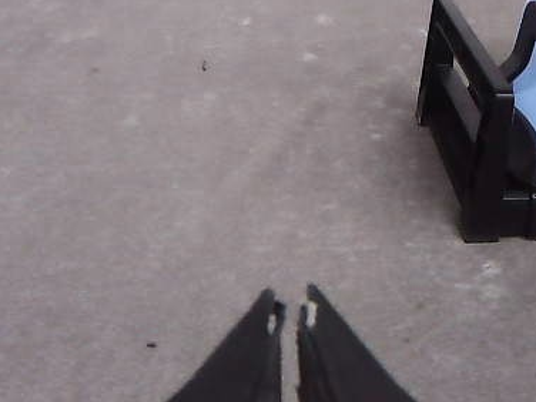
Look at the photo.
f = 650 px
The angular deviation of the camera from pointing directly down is 52 deg.
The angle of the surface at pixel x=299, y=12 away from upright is 90 deg.
